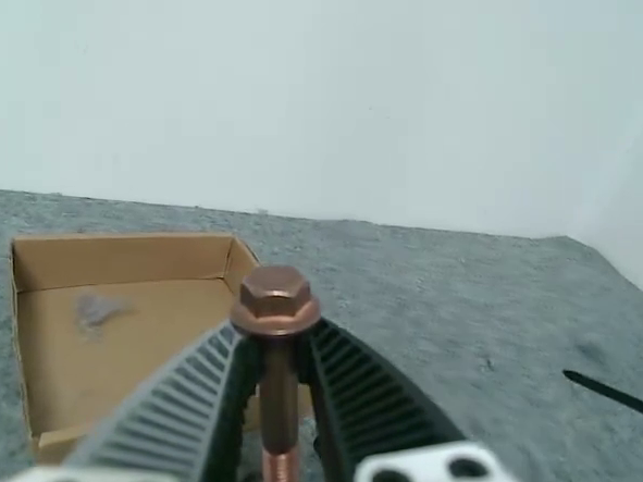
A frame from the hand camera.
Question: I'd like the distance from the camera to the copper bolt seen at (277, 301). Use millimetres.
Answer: 102 millimetres.

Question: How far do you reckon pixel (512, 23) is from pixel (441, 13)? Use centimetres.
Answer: They're about 8.4 centimetres apart.

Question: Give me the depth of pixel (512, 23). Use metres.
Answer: That's 0.480 metres.

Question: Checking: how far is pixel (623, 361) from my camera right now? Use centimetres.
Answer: Depth: 42.0 centimetres.

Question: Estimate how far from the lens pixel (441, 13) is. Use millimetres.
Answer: It's 448 millimetres away.

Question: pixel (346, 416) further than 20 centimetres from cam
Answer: No.

